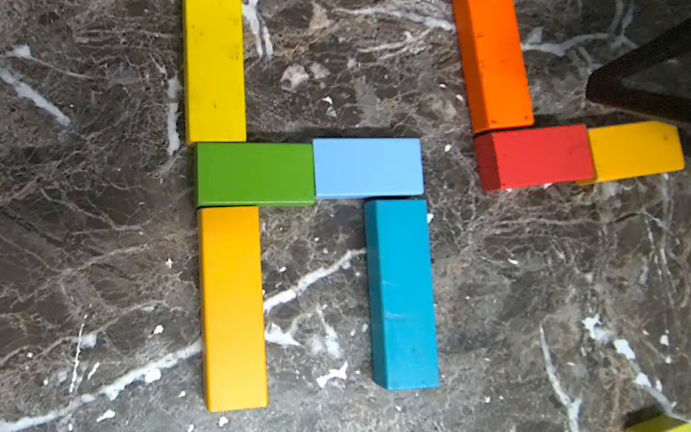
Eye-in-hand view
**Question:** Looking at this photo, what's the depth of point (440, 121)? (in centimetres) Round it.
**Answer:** 30

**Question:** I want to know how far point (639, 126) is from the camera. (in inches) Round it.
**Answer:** 13

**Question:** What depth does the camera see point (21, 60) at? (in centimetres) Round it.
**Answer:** 21

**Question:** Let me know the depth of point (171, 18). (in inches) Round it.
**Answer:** 9

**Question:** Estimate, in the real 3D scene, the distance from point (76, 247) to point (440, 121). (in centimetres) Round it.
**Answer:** 21

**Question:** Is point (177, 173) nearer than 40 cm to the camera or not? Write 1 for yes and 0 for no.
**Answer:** 1

